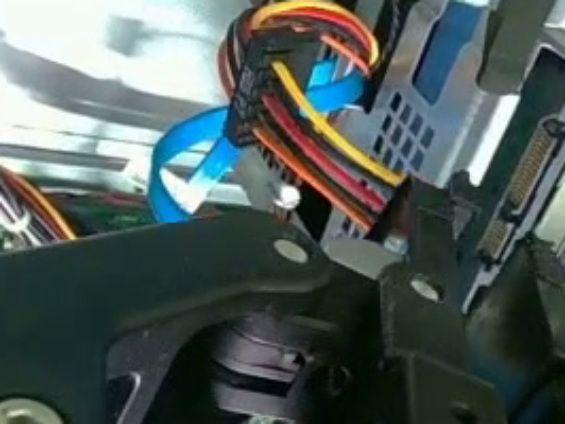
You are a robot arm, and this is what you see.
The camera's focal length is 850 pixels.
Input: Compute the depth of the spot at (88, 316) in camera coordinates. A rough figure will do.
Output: Around 9 centimeters.
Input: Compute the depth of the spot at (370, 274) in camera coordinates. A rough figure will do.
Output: Around 12 centimeters.
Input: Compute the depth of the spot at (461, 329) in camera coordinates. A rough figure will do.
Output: Around 11 centimeters.
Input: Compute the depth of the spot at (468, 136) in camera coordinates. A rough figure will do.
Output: Around 20 centimeters.
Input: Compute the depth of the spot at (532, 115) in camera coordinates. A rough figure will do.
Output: Around 19 centimeters.
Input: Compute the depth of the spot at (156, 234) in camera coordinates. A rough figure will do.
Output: Around 10 centimeters.
